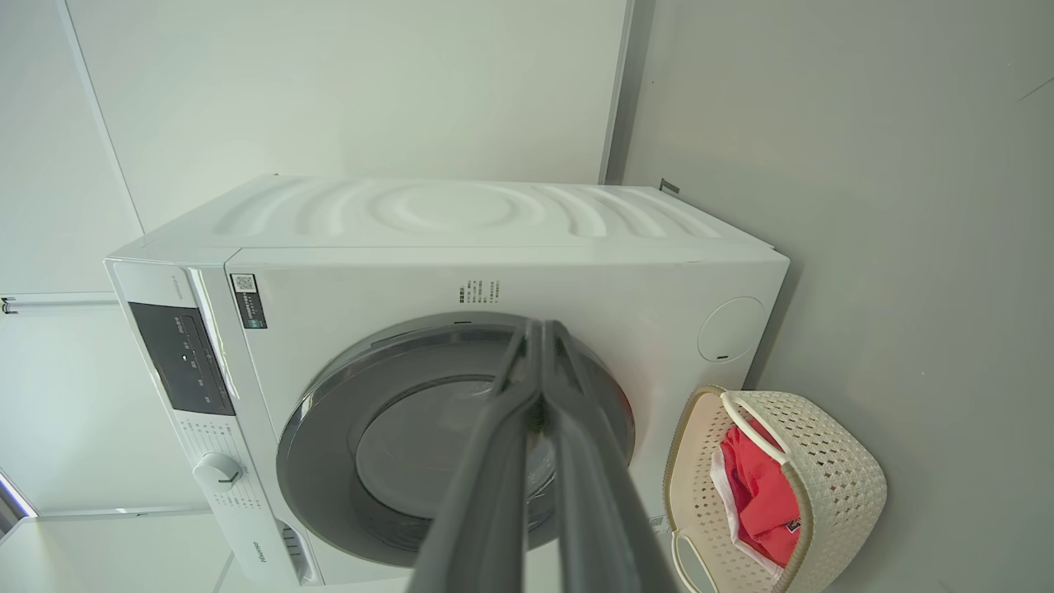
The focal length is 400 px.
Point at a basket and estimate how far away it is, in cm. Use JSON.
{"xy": [828, 466], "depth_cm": 42.0}
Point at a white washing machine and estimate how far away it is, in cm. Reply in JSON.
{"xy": [327, 299], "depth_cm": 46.5}
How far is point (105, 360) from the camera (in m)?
1.007
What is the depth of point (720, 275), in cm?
50.0
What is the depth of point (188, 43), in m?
0.785
